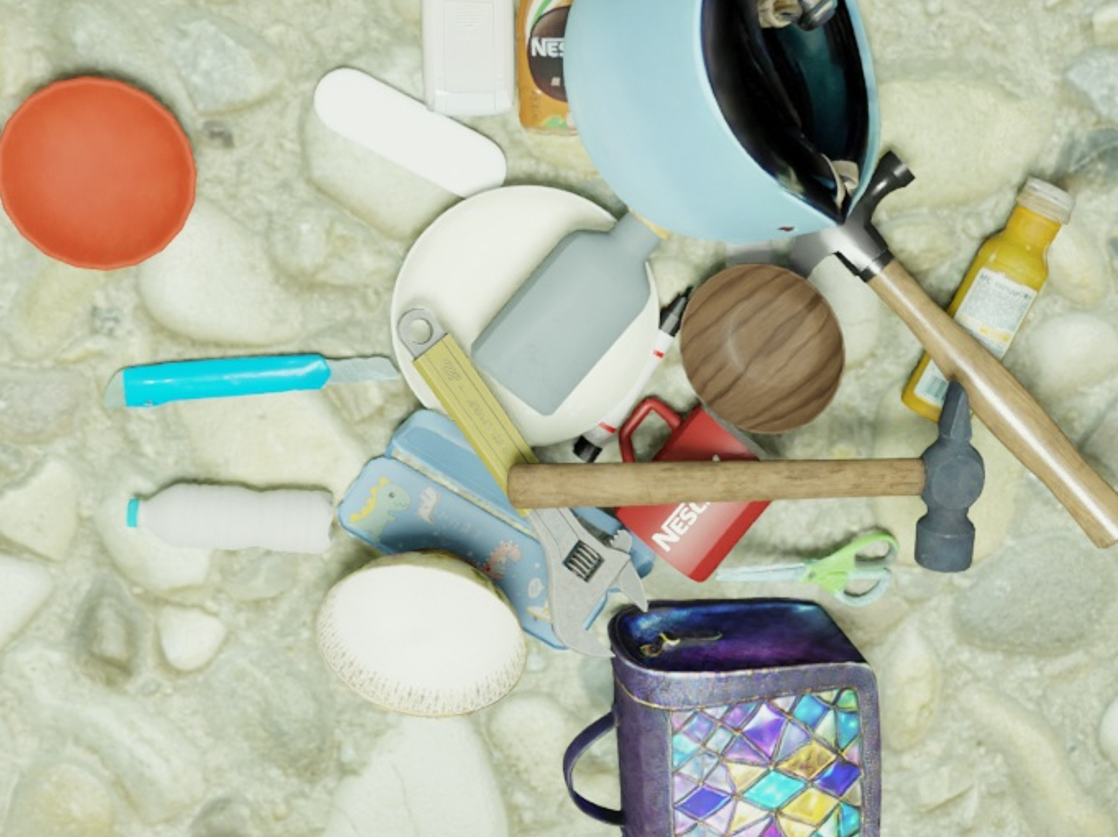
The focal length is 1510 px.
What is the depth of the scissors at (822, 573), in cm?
110.2
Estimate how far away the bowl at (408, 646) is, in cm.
105.4
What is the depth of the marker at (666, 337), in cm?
106.9
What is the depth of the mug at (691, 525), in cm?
106.9
